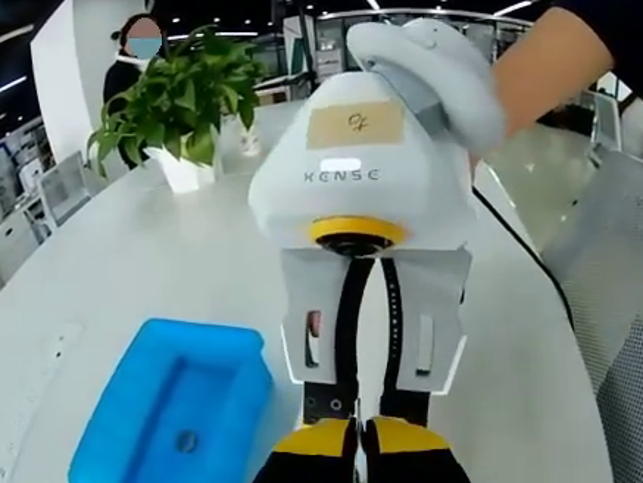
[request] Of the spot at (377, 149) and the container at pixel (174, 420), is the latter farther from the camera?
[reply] Yes
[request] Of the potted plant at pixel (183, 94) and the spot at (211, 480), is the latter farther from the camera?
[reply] No
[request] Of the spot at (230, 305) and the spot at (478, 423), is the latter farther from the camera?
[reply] No
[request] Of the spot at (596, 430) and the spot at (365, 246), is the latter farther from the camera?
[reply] No
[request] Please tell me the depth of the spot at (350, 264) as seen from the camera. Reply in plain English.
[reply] The camera depth at the spot at (350, 264) is 13.9 centimeters.
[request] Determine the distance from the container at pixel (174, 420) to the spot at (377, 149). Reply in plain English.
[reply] Between the container at pixel (174, 420) and the spot at (377, 149), the distance is 25.3 centimeters.
